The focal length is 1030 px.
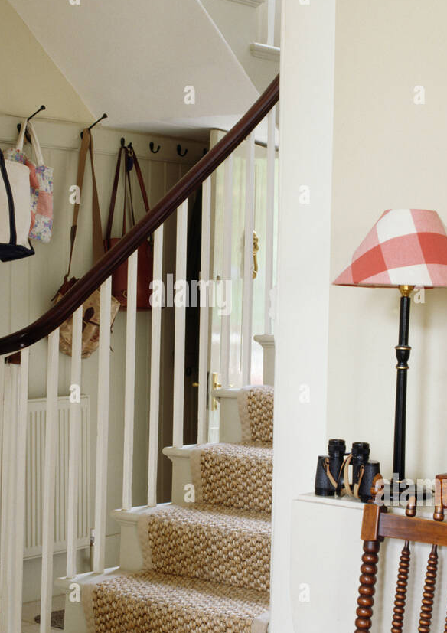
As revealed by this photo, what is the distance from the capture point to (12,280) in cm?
440

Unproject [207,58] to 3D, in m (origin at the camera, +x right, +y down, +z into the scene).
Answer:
(-0.06, -1.01, 4.07)

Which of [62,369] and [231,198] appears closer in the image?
[231,198]

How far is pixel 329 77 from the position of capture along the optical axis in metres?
2.56

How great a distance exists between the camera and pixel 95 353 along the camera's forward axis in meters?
4.69

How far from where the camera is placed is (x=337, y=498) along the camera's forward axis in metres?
2.30

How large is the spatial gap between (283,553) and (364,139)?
1057mm

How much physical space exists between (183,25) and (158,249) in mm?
1069

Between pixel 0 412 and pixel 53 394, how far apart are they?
0.57 ft

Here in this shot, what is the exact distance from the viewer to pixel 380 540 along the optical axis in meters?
2.16

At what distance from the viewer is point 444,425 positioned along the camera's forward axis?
2.35 metres

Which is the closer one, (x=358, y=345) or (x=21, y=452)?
(x=358, y=345)

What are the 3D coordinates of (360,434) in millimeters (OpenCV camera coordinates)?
(331, 284, 2496)

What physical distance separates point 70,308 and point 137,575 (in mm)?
884

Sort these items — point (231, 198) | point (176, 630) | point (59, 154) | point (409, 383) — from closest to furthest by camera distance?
point (409, 383) → point (176, 630) → point (231, 198) → point (59, 154)

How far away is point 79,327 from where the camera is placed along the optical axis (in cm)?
332

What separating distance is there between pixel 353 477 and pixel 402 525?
7.5 inches

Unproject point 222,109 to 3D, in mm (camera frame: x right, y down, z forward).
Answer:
(-5, -856, 4292)

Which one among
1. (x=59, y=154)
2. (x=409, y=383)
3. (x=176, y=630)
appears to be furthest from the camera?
(x=59, y=154)

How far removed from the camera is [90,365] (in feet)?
15.5

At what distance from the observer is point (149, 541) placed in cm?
333

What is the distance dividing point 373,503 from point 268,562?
946 millimetres

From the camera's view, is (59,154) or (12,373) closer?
(12,373)
